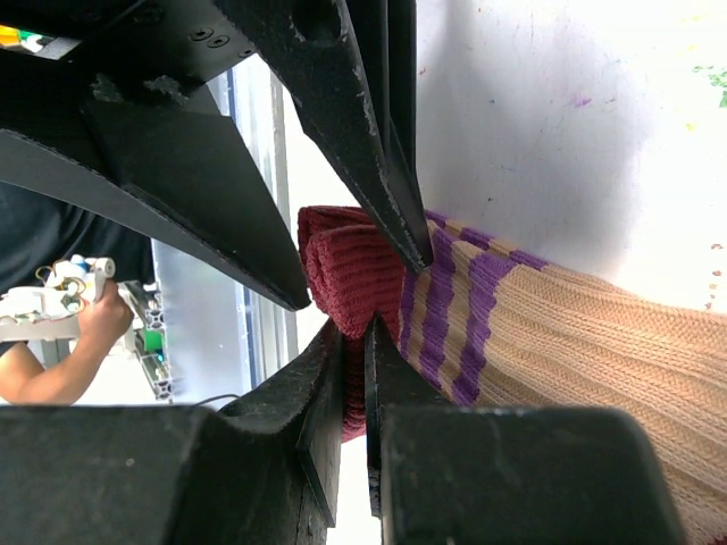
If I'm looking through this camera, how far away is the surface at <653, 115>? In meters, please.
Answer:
About 0.098 m from the camera.
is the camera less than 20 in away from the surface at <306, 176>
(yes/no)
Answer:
yes
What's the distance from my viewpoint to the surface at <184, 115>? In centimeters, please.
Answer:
Around 12.2 cm.
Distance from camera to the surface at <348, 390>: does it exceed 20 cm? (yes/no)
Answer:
no
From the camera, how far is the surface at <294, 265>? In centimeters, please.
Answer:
About 14.9 cm.
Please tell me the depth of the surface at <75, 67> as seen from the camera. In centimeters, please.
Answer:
Looks like 9.9 cm.
